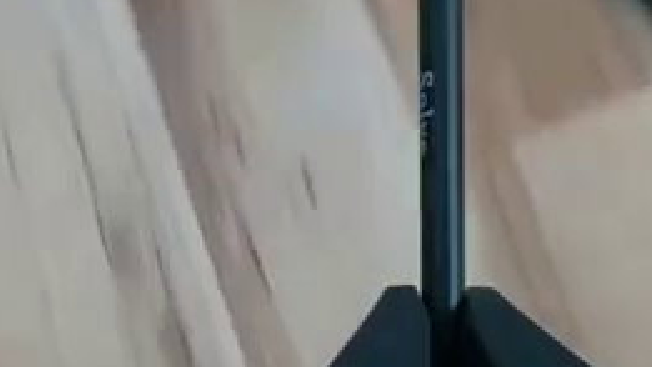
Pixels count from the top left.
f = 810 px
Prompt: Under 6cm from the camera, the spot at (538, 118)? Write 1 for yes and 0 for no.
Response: 0

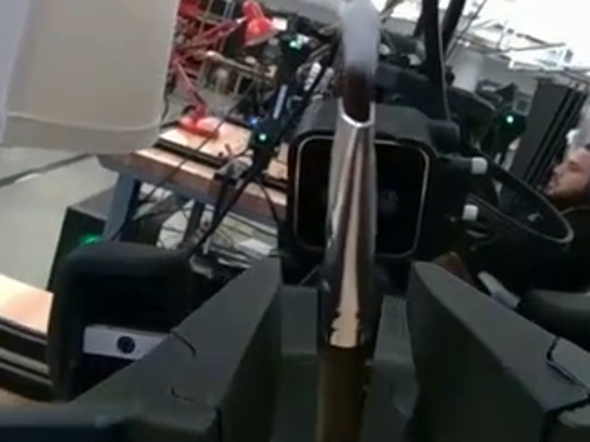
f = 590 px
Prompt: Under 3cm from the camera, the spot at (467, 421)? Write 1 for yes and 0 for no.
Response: 0

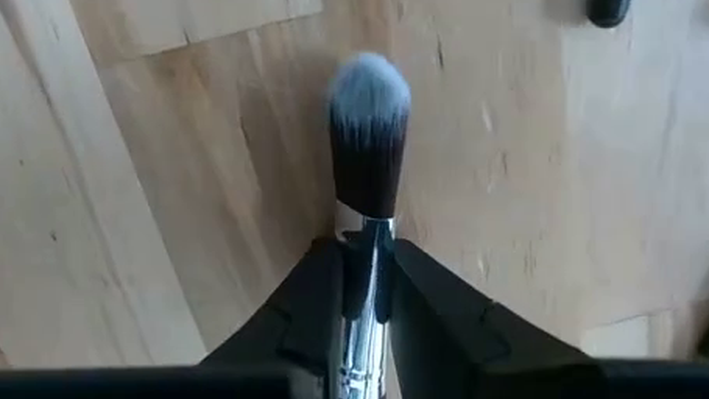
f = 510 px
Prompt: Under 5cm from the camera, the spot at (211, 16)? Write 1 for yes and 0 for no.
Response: 0

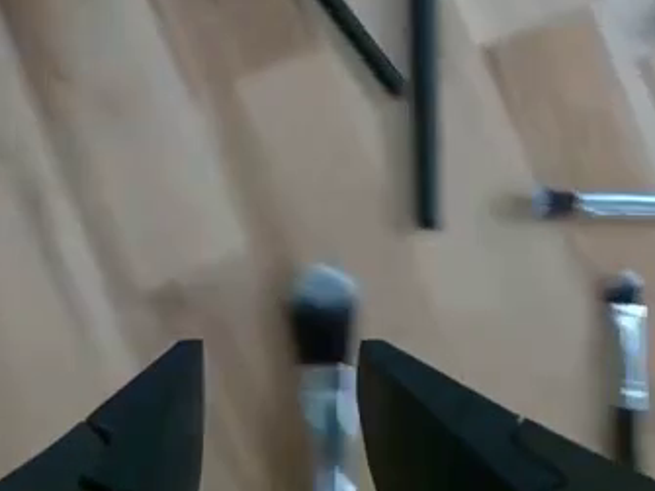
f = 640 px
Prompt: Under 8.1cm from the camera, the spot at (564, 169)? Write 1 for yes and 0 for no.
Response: 0

